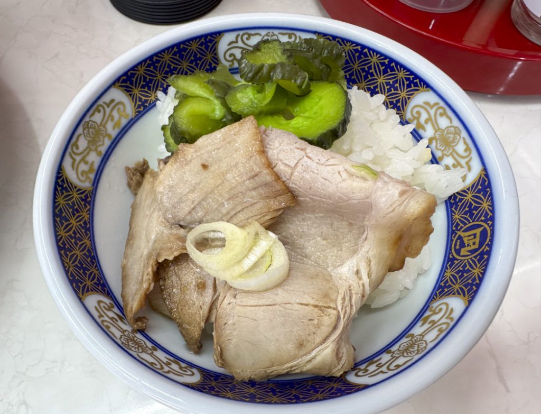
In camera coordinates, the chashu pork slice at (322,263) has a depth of 19.7 centimeters.
